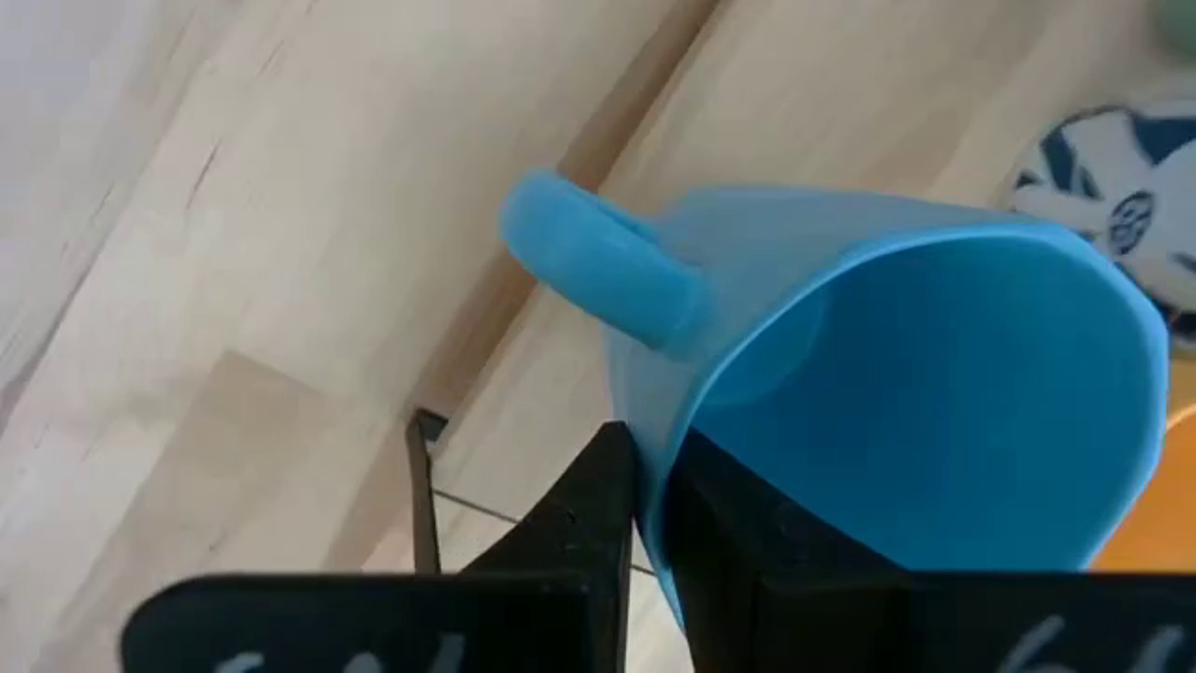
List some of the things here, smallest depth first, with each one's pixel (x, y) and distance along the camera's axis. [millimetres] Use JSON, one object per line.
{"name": "blue and white bowl", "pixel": [1122, 178], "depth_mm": 192}
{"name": "orange cup", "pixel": [1159, 531], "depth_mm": 202}

